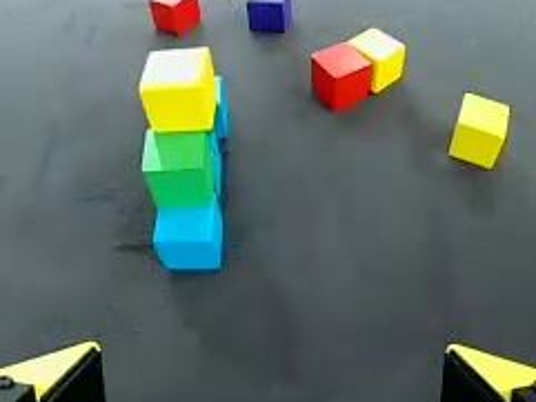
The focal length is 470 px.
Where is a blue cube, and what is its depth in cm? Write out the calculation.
Location: (187, 232)
Opposite edges: (154, 236), (221, 236)
Size in pixels = 221 - 154 = 67 px
True size ≈ 3.3 cm
Distance = focal length * true size / size in pixels = 470 * 3.3 / 67 = 23.1 cm
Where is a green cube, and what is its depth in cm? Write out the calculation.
Location: (176, 161)
Opposite edges: (179, 134), (179, 207)
Size in pixels = 207 - 134 = 73 px
True size ≈ 3.6 cm
Distance = focal length * true size / size in pixels = 470 * 3.6 / 73 = 23.2 cm
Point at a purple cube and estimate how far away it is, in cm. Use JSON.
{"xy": [272, 3], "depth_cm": 35.7}
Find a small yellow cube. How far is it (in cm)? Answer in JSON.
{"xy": [379, 47], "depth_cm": 31.3}
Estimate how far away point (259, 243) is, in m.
0.258
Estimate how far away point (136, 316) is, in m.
0.234
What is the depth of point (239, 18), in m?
0.398
